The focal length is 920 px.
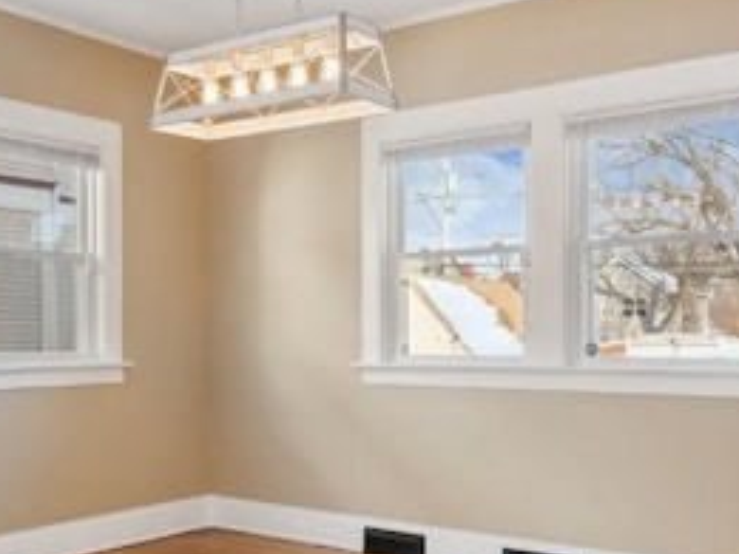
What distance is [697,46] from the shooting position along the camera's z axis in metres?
4.12

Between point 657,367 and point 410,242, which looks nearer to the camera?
point 657,367

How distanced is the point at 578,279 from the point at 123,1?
2.65m

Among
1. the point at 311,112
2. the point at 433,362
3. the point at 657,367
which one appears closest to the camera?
the point at 311,112

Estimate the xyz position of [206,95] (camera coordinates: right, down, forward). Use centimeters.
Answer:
(-59, -65, 339)

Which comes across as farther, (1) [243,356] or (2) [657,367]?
(1) [243,356]

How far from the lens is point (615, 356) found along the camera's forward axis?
4336 mm

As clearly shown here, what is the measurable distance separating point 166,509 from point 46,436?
945mm

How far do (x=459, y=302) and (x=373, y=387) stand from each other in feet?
2.21

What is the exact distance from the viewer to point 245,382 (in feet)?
18.3

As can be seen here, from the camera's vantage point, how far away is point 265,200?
5567 millimetres

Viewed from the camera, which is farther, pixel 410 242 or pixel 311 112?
pixel 410 242

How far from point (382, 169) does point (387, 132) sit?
7.9 inches

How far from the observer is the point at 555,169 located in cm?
450

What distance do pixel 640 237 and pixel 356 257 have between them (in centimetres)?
162

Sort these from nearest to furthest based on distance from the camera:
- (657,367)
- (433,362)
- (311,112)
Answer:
1. (311,112)
2. (657,367)
3. (433,362)

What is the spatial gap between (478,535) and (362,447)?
32.8 inches

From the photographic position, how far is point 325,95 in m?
3.04

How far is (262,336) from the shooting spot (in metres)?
5.53

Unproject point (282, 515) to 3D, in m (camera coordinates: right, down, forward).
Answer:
(-0.51, 1.41, 5.36)

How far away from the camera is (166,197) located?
555 cm

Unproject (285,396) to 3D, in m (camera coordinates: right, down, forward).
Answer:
(-0.49, 0.71, 5.40)

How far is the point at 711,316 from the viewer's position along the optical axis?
13.4ft
